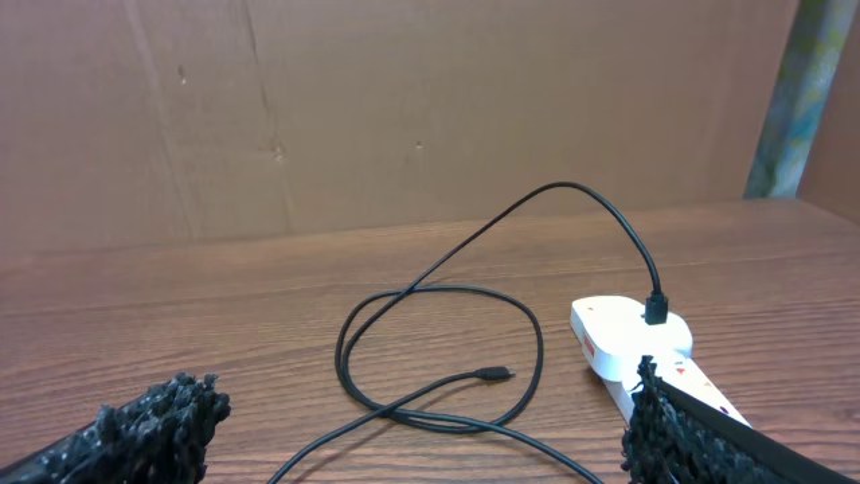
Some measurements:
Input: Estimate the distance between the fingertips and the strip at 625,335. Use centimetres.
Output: roughly 25.2 cm
